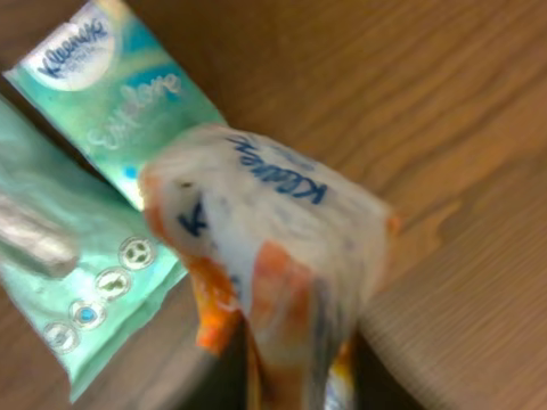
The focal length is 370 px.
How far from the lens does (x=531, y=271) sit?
0.215m

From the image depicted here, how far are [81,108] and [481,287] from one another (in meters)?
0.224

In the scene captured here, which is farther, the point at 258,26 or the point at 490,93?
the point at 490,93

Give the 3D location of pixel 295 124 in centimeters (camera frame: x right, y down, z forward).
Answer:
(1.2, -4.1, 18.8)

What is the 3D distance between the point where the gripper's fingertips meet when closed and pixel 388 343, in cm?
13.2

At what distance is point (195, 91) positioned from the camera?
15.5 centimetres

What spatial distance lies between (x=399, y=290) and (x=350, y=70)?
122 mm

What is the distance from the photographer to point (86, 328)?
15.3 centimetres

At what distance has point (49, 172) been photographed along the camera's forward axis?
15.4 cm

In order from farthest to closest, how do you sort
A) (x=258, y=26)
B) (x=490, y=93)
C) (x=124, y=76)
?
(x=490, y=93), (x=258, y=26), (x=124, y=76)

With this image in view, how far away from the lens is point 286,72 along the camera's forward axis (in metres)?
0.185

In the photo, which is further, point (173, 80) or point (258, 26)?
point (258, 26)

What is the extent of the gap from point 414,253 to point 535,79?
12.4 cm

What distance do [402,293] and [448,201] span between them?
0.058 m

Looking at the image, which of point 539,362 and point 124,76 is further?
point 539,362

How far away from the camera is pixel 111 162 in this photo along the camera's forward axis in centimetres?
15.0

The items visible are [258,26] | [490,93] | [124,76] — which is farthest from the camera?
[490,93]

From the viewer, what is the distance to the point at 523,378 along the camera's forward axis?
219 millimetres

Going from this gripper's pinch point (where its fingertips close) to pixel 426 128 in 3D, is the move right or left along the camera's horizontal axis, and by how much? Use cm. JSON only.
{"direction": "right", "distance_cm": 8.0}

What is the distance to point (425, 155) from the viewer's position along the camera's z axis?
19.9 centimetres

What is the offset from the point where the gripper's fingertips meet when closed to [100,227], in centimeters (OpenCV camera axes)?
(-7.4, -2.5, 5.8)

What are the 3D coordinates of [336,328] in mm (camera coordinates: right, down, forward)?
(13, 25, 74)

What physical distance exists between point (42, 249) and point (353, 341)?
0.128 meters

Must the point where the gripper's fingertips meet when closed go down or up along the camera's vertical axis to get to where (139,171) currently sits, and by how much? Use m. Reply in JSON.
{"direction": "up", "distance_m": 0.048}

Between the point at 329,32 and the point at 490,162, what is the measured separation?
11.6 cm

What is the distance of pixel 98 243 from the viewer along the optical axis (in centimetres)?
15.1

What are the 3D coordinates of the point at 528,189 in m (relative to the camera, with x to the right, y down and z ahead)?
(0.150, -0.009, 0.211)
